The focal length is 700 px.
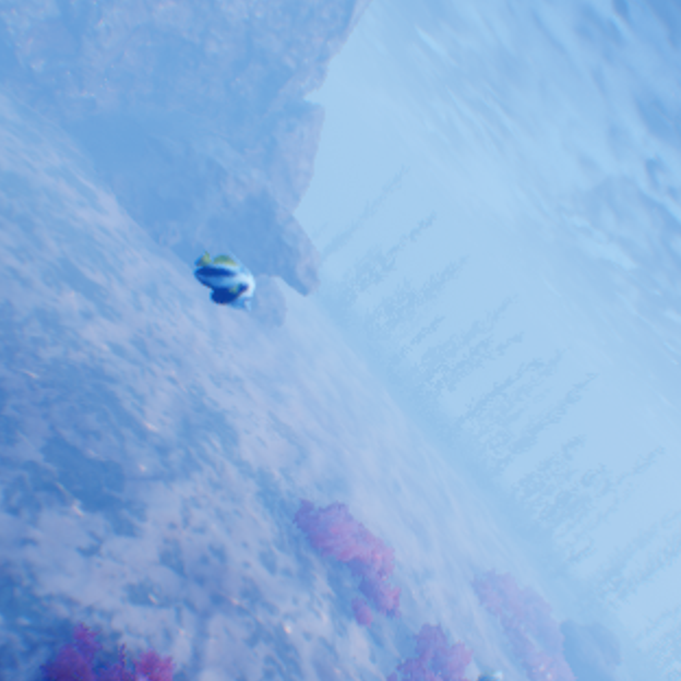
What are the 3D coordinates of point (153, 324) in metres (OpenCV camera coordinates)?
(-3.72, -0.25, 14.76)

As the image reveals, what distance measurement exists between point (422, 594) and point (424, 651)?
2.95m

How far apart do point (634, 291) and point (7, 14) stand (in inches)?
1138

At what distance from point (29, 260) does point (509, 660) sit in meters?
14.3

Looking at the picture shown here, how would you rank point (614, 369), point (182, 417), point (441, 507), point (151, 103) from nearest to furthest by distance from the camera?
1. point (182, 417)
2. point (151, 103)
3. point (441, 507)
4. point (614, 369)

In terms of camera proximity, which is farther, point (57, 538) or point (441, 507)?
point (441, 507)

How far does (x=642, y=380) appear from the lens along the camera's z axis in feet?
168

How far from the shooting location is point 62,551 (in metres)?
7.88

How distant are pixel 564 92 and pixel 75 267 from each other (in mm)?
18150

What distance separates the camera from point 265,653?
8768 mm

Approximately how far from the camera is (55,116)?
66.3 ft

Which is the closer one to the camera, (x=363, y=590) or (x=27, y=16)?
(x=363, y=590)

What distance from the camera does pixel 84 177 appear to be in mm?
18636

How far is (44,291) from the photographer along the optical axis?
1196cm

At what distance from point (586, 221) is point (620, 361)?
2331cm

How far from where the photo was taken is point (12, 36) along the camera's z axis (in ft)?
60.2

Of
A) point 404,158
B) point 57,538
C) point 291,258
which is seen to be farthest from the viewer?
point 404,158

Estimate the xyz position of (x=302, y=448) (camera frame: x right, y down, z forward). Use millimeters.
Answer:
(-840, 2604, 16415)

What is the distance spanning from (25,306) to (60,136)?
1020cm

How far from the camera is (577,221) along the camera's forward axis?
35.0m

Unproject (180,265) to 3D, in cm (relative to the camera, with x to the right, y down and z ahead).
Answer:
(-428, -195, 1991)

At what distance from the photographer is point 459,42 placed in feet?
102
